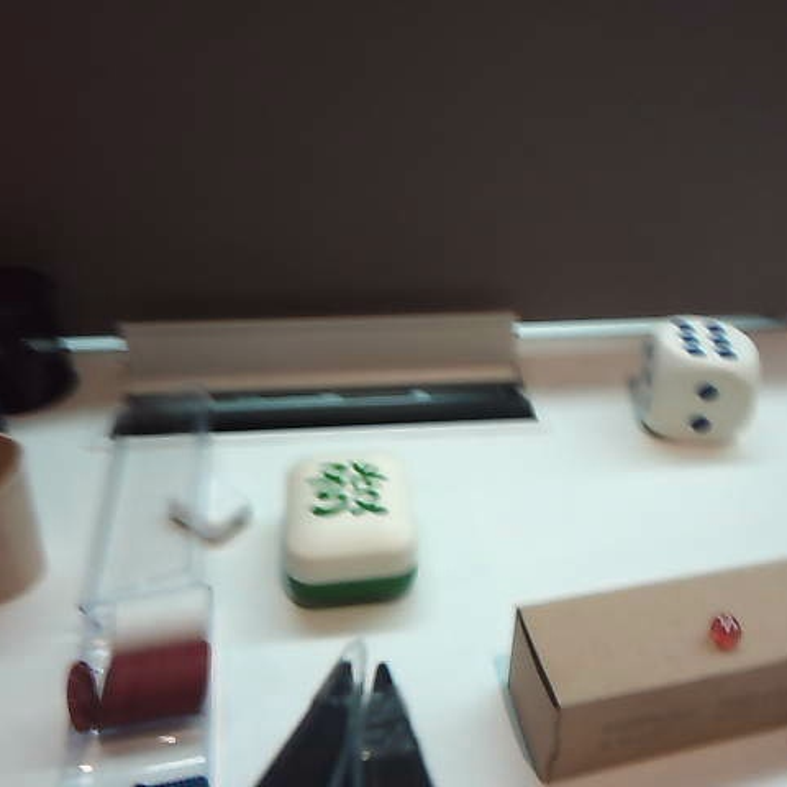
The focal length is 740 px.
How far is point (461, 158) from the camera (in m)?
0.651
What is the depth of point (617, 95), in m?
0.634
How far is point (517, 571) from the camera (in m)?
0.526
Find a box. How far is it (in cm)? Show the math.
Location: (620, 679)
Endpoints: (718, 575), (747, 731)
Apparent span = sqrt((747 - 718)**2 + (731 - 575)**2) = 159 px
Physical span ~ 8.6 cm
Depth = focal length * physical span / apparent span = 740 * 8.6 / 159 = 40.0 cm
